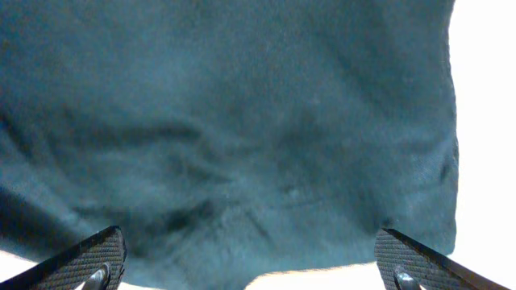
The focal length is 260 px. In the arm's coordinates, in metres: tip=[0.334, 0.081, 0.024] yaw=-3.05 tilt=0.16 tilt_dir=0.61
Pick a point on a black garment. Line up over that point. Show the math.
Black garment: at (230, 125)
Where the gripper would land: (262, 199)
Error right in the image ≈ -0.013 m
Error up in the image ≈ 0.034 m
Image right, in the arm's axes = (cos(yaw), sin(yaw)) = (cos(-3.05), sin(-3.05)) = (-0.996, -0.091)
Image up, in the arm's axes = (-sin(yaw), cos(yaw)) = (0.091, -0.996)
Move = error right · image right + error up · image up = -0.013 · (-0.996, -0.091) + 0.034 · (0.091, -0.996) = (0.016, -0.033) m
Goal = tip + move = (0.334, 0.081) + (0.016, -0.033) = (0.350, 0.048) m
Distance to move = √(0.016² + (-0.033)²) = 0.037 m
Lined up before moving (within 0.02 m)? 0.037 ≥ 0.02, so no
